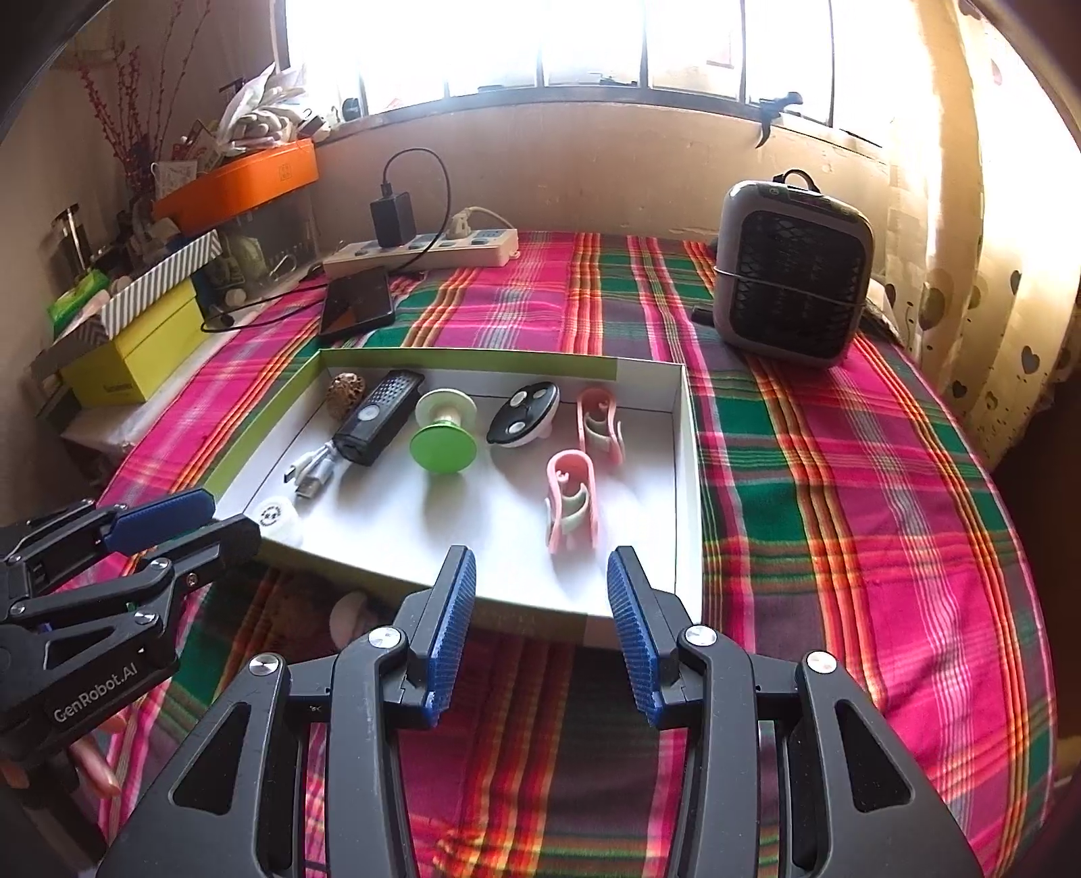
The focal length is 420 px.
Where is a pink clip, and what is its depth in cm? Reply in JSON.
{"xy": [572, 485], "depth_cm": 19.3}
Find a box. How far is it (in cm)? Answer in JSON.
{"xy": [380, 529], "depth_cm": 19.3}
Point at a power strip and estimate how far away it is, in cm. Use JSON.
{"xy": [486, 248], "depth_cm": 41.5}
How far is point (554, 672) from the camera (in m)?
0.144
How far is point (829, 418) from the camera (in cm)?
23.4
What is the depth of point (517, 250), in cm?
46.9
